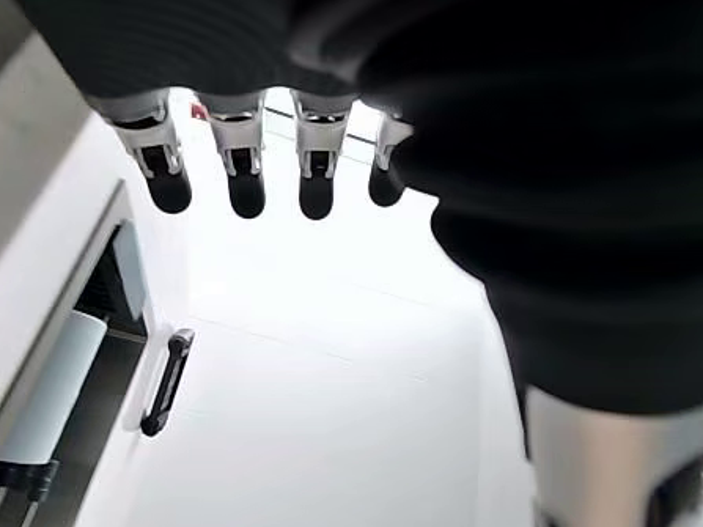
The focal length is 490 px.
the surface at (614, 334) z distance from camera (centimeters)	6.3
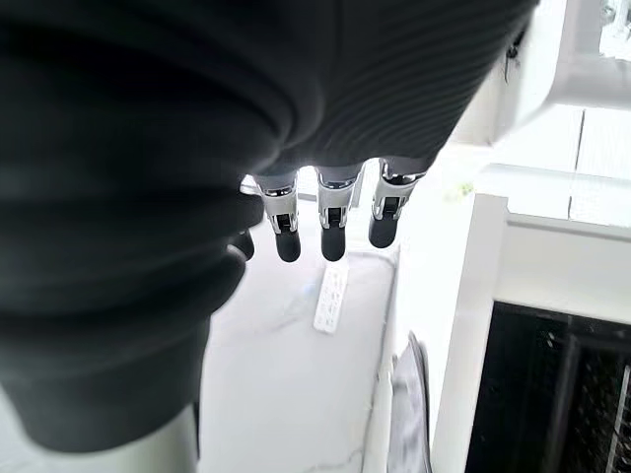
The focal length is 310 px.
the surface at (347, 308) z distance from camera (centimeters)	67.4
